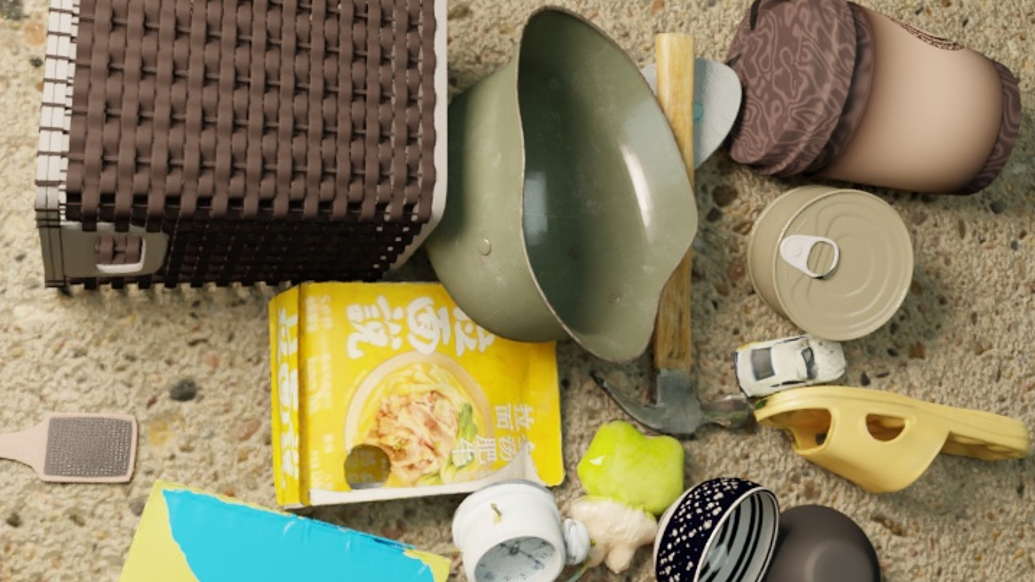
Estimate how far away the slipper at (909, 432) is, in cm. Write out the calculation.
Opposite edges: (760, 403), (1023, 456)
Real span across the line of sight ≈ 22.8 cm
Span in pixels = √((1023 - 760)² + (456 - 403)²) = 268 px
Focal length ≈ 1320 px
Distance from the camera = focal length · real span / span in pixels = 1320 · 22.8 / 268 = 112.3 cm
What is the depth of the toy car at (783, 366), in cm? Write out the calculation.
Opposite edges: (735, 374), (844, 352)
Real span across the line of sight ≈ 9.6 cm
Span in pixels = √((844 - 735)² + (374 - 352)²) = 111 px
Distance from the camera = focal length · real span / span in pixels = 1320 · 9.6 / 111 = 114.2 cm
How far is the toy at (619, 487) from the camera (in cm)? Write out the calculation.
Opposite edges: (619, 420), (619, 574)
Real span across the line of sight ≈ 12.3 cm
Span in pixels = 574 - 420 = 154 px
Distance from the camera = focal length · real span / span in pixels = 1320 · 12.3 / 154 = 105.4 cm
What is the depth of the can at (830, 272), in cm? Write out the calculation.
Opposite edges: (746, 262), (914, 262)
Real span across the line of sight ≈ 14.4 cm
Span in pixels = 914 - 746 = 168 px
Distance from the camera = focal length · real span / span in pixels = 1320 · 14.4 / 168 = 113.1 cm
